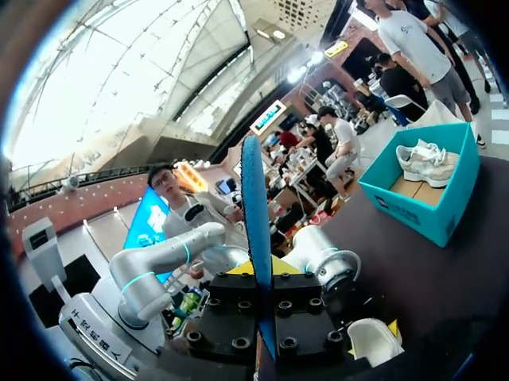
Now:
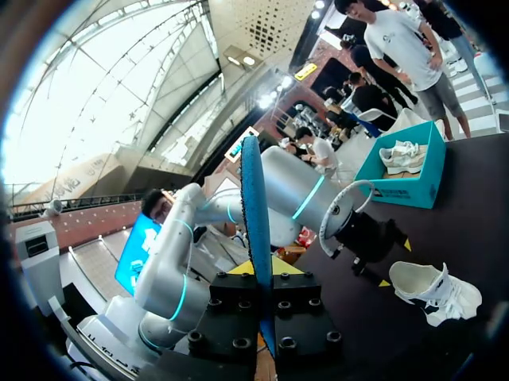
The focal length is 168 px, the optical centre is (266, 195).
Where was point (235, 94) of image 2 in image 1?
[264, 66]
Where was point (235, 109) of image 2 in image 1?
[264, 81]
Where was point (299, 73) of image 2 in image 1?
[329, 50]
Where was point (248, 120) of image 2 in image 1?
[276, 93]
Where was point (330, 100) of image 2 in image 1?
[360, 80]
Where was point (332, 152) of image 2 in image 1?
[354, 136]
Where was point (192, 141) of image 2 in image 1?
[218, 112]
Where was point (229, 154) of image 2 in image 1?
[254, 126]
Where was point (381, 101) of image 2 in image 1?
[411, 88]
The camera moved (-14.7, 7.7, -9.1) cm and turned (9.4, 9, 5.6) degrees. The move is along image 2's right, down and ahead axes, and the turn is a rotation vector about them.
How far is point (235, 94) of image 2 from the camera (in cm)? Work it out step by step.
Same point in image 1: (264, 66)
Lens distortion: too large to triangulate
Estimated depth ≈ 568.3 cm
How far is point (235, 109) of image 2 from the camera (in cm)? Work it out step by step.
Same point in image 1: (264, 81)
Lens distortion: too large to triangulate
Estimated depth ≈ 621.3 cm
